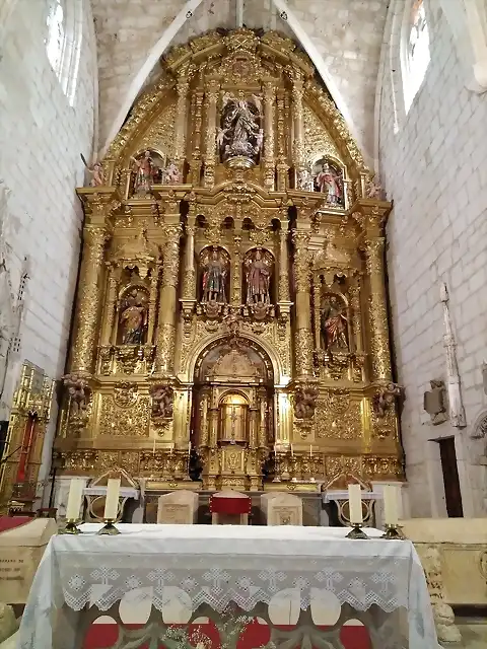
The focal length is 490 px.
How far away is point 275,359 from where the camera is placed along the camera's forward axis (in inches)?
433

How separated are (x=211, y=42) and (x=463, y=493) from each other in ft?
41.7

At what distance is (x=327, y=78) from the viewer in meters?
13.0

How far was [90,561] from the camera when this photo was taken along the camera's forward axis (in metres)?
2.99

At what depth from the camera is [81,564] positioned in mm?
2982

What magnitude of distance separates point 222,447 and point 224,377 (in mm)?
1586

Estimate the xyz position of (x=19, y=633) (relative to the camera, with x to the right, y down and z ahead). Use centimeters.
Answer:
(-128, 177, 283)

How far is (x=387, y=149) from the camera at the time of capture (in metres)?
12.1

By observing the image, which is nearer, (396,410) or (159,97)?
(396,410)

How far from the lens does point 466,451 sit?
7.44 metres

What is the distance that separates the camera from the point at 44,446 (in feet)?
30.7

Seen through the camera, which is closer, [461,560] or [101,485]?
[461,560]

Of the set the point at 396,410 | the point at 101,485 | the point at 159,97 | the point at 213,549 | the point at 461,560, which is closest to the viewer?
the point at 213,549

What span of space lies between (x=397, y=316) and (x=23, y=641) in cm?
966

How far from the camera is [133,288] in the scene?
11945 millimetres

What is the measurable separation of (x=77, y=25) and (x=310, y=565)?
12700 mm

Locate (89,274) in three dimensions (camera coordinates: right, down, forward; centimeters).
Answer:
(-349, -114, 1120)

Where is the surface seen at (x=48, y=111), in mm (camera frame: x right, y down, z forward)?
(-3776, -4129, 9539)

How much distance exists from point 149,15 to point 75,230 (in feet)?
20.0

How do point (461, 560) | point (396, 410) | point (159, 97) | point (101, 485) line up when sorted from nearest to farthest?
point (461, 560) → point (101, 485) → point (396, 410) → point (159, 97)

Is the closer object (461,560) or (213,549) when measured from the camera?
(213,549)

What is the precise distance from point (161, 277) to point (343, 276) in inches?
172

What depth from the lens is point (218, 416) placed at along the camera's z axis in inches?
425
